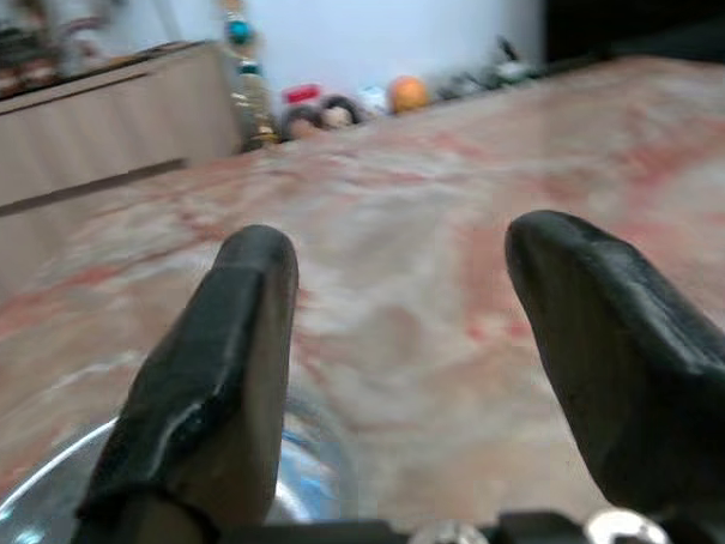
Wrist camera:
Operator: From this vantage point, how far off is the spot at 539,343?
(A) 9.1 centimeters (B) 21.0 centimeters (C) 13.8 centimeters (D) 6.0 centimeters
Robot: (A) 9.1 centimeters
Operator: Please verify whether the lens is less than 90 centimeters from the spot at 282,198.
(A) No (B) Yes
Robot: (B) Yes
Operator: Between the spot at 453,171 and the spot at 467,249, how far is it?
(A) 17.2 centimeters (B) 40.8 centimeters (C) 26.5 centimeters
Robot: (A) 17.2 centimeters
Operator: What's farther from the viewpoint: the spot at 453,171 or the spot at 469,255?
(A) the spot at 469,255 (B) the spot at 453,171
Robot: (B) the spot at 453,171
